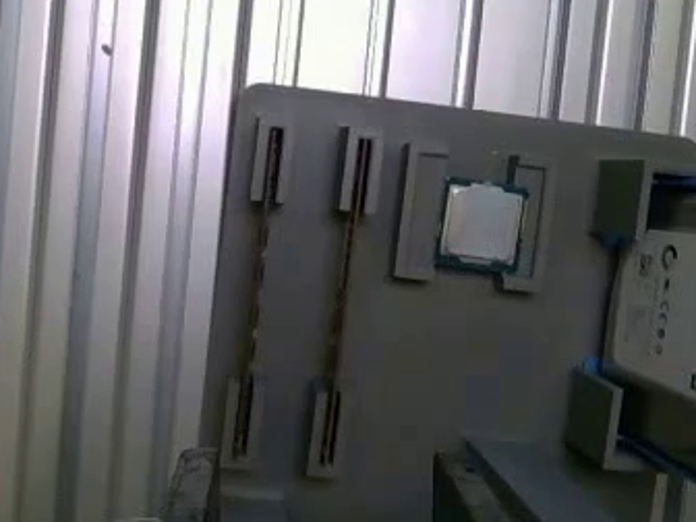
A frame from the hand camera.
Input: How wide is the square silver processor at [481, 218], so I know how far to open the claw? Roughly is fine.
Output: 0.03 metres
Input: Let me know the depth of the square silver processor at [481, 218]. Roughly is fine.
Output: 0.34 metres
